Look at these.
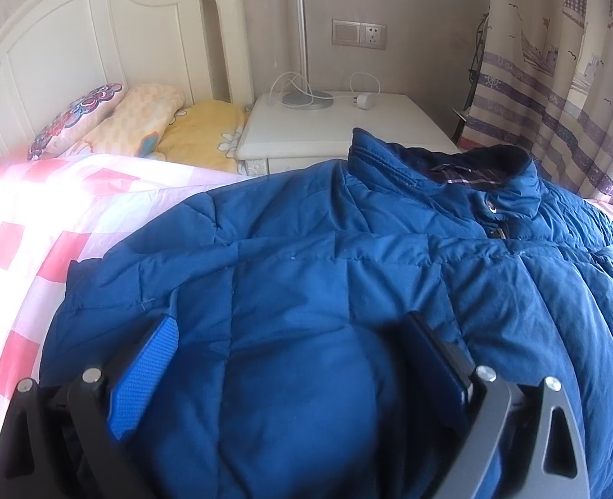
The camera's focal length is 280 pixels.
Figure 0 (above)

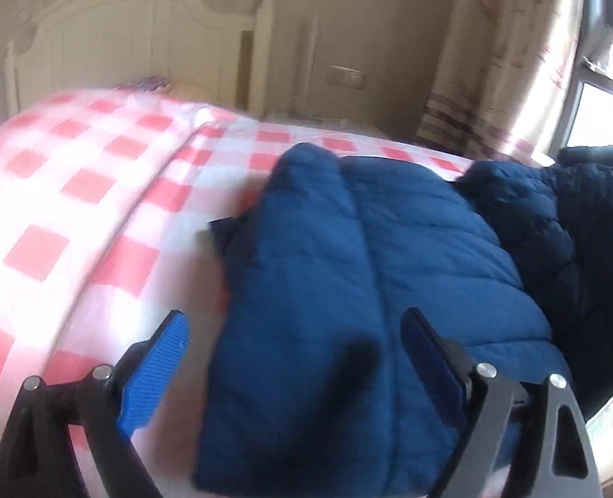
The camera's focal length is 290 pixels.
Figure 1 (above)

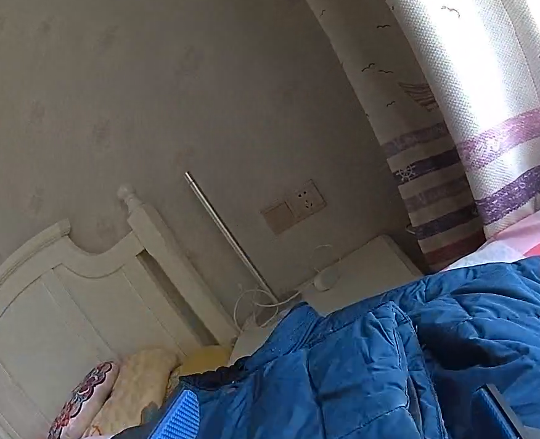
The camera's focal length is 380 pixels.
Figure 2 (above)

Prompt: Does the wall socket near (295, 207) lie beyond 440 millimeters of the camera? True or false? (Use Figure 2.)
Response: True.

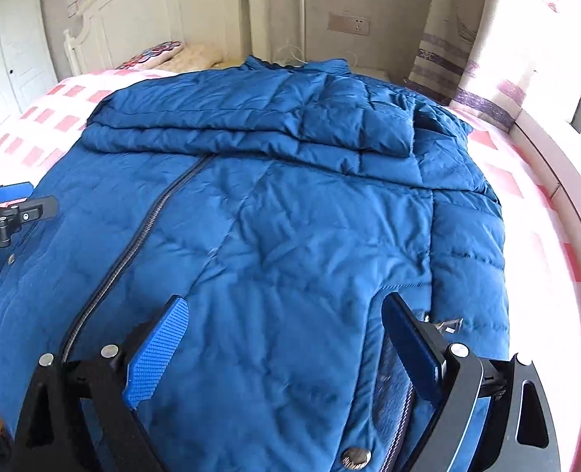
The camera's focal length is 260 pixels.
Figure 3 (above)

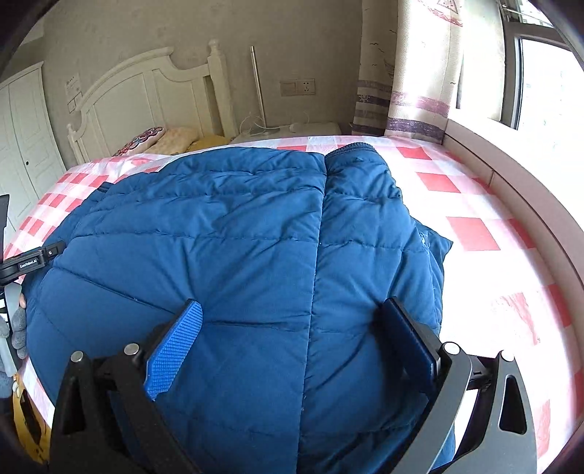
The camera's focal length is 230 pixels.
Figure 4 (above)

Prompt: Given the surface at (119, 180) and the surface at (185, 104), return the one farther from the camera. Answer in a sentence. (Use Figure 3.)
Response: The surface at (185, 104) is further.

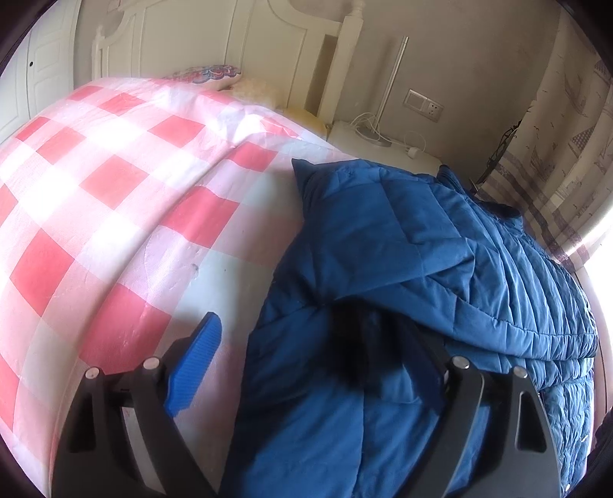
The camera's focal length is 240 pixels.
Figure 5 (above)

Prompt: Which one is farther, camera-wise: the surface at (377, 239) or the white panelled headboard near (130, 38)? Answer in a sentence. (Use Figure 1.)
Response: The white panelled headboard near (130, 38) is further.

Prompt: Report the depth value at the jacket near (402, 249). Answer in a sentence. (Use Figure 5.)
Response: It's 111 millimeters away.

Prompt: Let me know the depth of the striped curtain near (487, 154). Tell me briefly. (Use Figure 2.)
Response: Roughly 315 millimeters.

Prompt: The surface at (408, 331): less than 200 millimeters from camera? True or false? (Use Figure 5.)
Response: True.

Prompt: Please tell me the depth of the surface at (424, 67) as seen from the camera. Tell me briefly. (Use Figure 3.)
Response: Estimated at 588 millimeters.

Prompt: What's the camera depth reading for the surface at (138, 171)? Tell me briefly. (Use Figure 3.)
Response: Around 206 millimeters.

